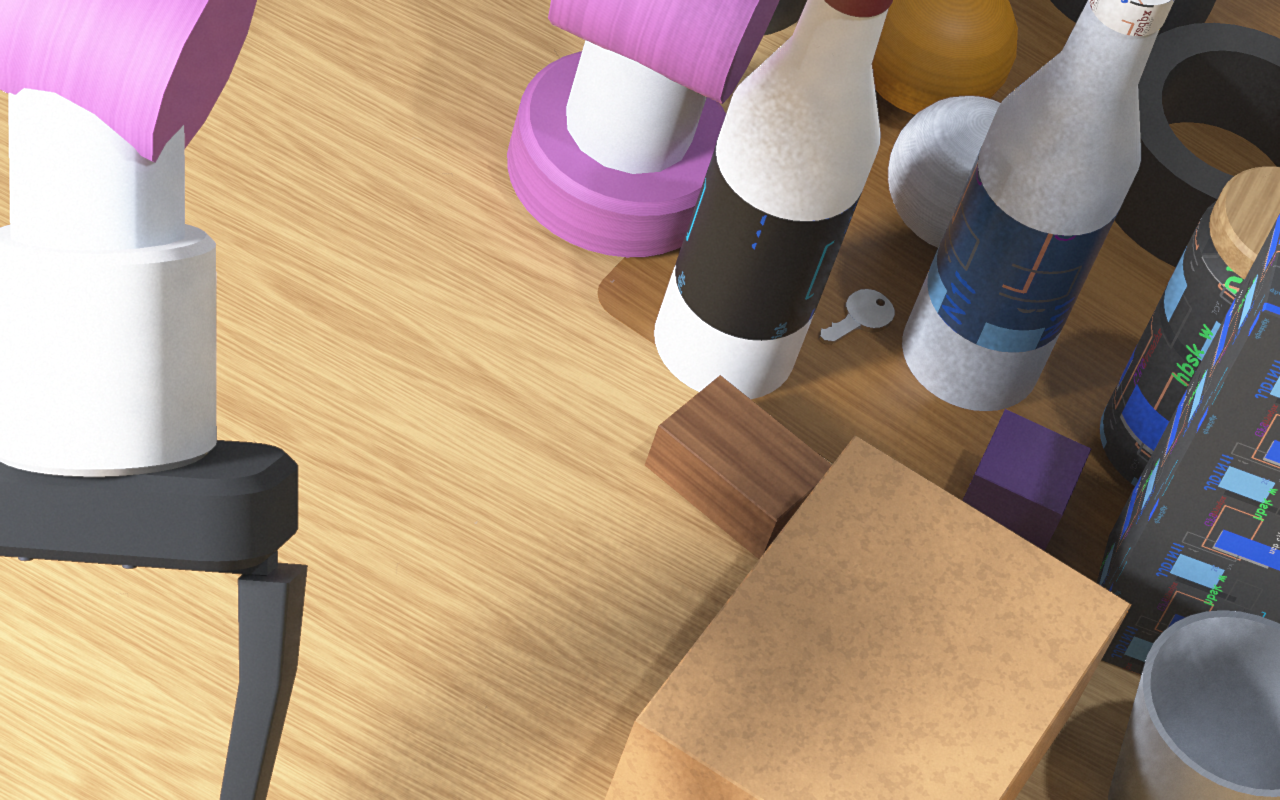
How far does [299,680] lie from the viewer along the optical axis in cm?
139.1

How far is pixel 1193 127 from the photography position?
1.670 metres

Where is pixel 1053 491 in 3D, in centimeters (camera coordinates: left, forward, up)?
(-16.4, 147.3, -3.6)

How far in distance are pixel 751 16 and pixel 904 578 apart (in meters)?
0.233

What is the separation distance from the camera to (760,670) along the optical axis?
133.9 cm

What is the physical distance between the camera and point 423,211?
5.069ft

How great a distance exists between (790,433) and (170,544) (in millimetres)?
397

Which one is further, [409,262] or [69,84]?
[409,262]

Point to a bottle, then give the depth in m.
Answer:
[1034,213], 1.446 m

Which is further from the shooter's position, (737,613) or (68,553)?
(737,613)

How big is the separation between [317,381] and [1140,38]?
13.91 inches

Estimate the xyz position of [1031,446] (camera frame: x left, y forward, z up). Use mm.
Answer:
(-157, 1485, -19)

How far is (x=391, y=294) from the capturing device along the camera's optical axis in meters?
1.514

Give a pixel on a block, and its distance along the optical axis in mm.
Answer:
(1026,478), 1474 mm

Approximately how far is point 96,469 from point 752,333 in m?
0.411

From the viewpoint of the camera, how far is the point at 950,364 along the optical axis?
152.5cm

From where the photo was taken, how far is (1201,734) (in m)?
1.442

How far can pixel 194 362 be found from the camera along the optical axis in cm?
114.4

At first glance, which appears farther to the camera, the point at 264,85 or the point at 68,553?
the point at 264,85
